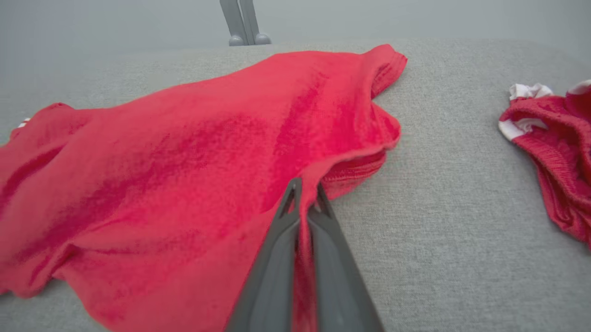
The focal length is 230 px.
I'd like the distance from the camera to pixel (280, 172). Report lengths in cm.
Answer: 16.6 centimetres.
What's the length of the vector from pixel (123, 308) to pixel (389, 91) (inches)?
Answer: 10.8 inches.
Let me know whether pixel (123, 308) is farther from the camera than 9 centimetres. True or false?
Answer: True.
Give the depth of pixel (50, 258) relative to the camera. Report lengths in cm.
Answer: 14.7 centimetres.
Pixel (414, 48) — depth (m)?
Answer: 0.280 metres.
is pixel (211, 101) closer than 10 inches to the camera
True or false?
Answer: True.
